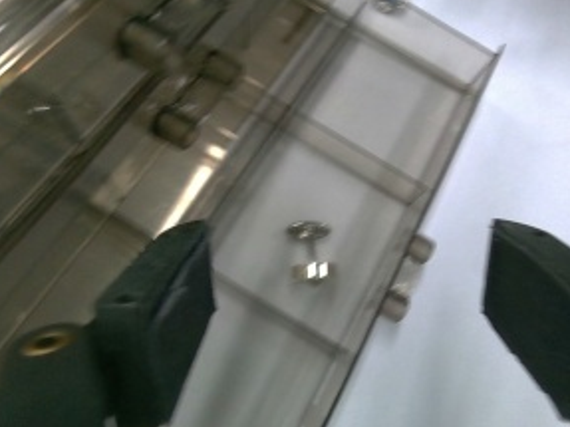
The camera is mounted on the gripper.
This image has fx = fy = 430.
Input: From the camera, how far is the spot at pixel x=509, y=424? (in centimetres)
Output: 15.7 centimetres.
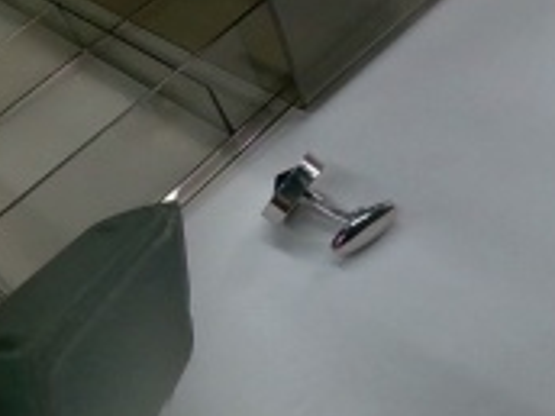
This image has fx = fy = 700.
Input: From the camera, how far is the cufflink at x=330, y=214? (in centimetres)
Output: 15.9 centimetres.
